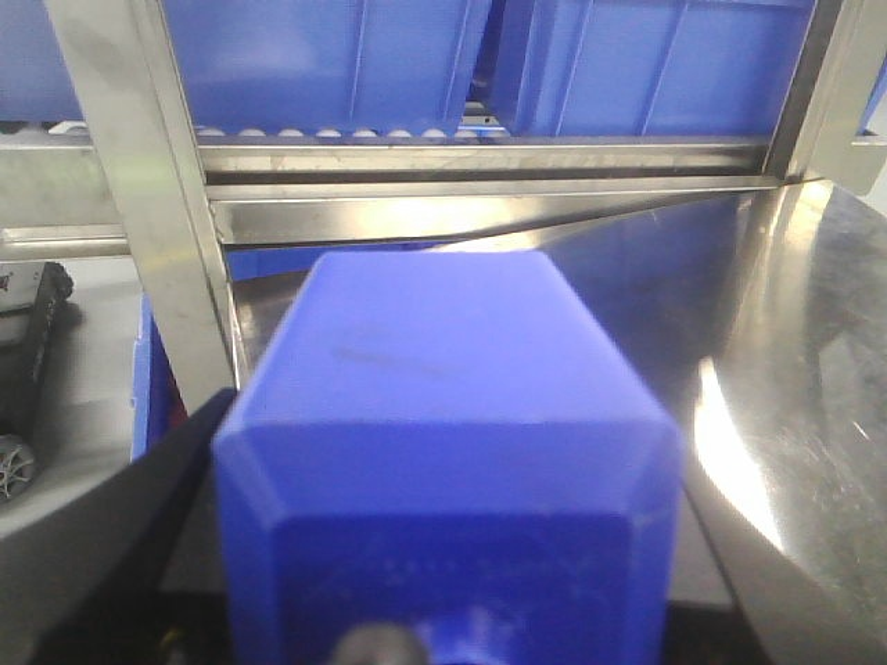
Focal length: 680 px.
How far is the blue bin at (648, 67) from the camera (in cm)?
64.8
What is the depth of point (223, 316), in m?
0.561
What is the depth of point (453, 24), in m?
0.628
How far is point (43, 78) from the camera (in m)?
0.507
